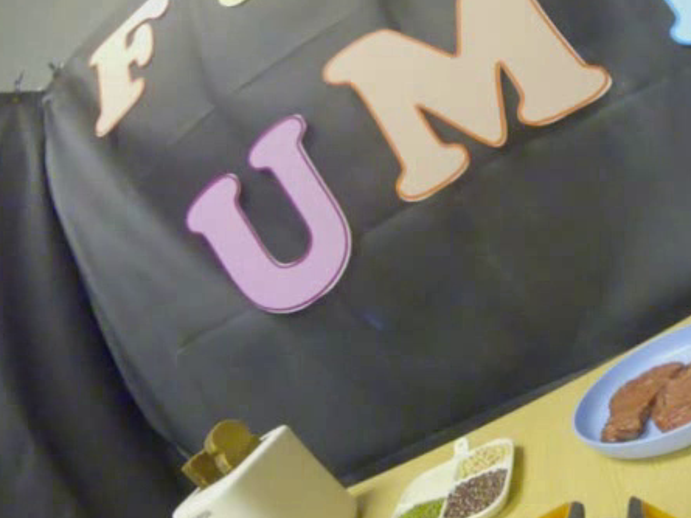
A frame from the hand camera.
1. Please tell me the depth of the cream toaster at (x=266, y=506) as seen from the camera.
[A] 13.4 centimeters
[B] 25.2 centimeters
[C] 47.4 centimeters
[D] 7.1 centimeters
[C] 47.4 centimeters
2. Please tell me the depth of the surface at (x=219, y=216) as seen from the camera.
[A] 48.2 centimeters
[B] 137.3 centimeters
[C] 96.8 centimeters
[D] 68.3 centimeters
[C] 96.8 centimeters
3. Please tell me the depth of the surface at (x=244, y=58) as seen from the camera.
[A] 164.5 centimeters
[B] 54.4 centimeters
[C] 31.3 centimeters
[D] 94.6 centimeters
[D] 94.6 centimeters
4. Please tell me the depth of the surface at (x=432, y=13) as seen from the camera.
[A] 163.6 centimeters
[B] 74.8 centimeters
[B] 74.8 centimeters
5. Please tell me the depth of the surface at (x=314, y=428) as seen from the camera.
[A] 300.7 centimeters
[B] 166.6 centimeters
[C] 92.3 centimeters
[C] 92.3 centimeters
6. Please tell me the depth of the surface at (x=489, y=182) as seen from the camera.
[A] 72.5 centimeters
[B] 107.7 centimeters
[A] 72.5 centimeters
